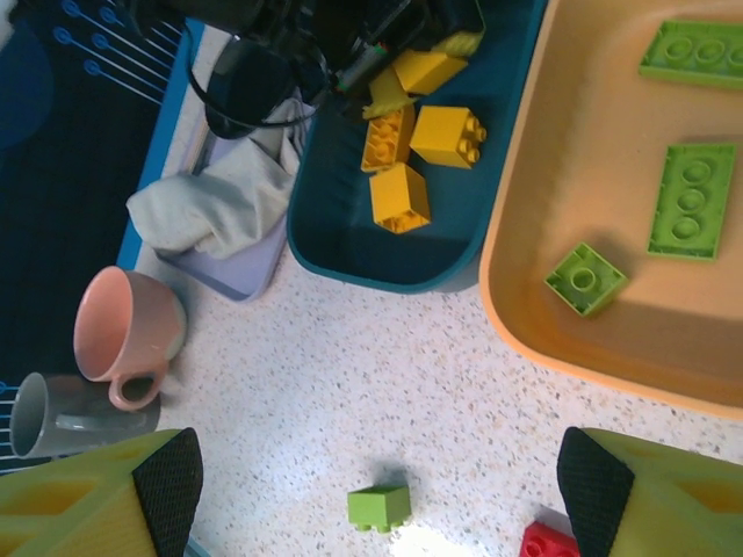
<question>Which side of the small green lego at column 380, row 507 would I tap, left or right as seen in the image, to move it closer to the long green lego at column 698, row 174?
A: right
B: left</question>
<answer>B</answer>
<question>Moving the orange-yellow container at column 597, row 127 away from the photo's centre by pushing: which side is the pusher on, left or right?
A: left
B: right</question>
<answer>A</answer>
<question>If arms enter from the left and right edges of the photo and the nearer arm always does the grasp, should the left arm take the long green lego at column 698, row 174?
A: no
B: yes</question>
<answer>A</answer>
